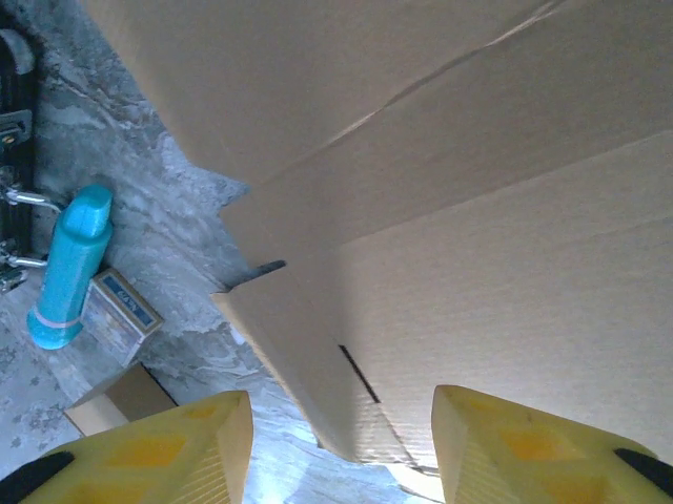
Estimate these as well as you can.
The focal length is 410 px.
forward reach from the fingertips to the teal tube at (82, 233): 171 mm
the cardboard at (454, 163) lateral position vs fingertips: right 40 mm
lateral move to align with the teal tube: left 163 mm
the cardboard at (454, 163) distance from lens: 141 mm
